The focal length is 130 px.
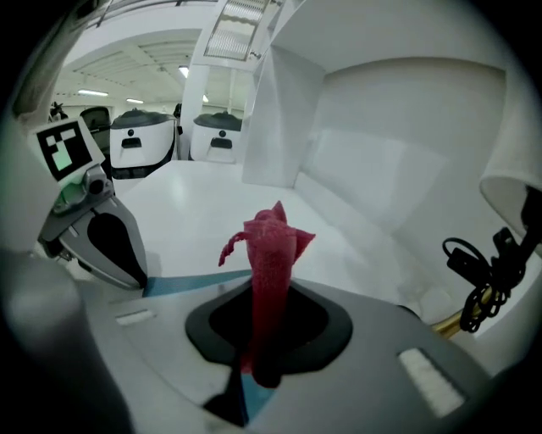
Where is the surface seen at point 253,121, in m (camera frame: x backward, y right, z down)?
(-0.353, -0.061, -0.295)

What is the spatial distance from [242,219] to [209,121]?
2.901ft

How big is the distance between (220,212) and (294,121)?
1.271 ft

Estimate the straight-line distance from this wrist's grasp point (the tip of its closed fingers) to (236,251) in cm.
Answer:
10.9

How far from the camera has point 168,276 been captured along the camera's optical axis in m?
0.129

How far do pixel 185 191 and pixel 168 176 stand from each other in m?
0.147

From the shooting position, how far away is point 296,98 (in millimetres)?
339

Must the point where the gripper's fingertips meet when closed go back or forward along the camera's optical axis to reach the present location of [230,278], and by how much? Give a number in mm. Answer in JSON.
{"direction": "forward", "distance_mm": 46}

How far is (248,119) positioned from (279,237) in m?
0.647

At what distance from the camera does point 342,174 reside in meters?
0.337

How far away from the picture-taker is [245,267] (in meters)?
0.180

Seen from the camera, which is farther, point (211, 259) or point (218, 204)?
point (218, 204)

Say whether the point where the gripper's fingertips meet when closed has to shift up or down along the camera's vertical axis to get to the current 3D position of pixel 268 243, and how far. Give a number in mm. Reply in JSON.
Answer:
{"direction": "up", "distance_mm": 33}

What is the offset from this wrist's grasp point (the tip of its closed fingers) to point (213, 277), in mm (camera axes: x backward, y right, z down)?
(-41, -69, 29)

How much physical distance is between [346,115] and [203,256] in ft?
1.614

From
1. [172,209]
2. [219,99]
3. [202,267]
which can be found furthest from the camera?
[219,99]

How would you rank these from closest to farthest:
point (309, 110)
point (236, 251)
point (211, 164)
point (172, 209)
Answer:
point (236, 251) → point (172, 209) → point (309, 110) → point (211, 164)

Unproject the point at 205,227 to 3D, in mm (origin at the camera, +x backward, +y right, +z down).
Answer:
(-227, -129, 25)

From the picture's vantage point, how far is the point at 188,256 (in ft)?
0.546

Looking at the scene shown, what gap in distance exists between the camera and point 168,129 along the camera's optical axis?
70.5 centimetres

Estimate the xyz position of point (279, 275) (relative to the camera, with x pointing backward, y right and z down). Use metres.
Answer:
(-0.083, 0.005, 0.041)

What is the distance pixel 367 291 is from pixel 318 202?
0.288m

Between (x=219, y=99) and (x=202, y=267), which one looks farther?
(x=219, y=99)

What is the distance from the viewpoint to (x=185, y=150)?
1138 millimetres

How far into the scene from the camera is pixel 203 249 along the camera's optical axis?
18.6 centimetres

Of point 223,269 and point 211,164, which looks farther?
point 211,164

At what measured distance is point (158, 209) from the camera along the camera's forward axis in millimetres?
226
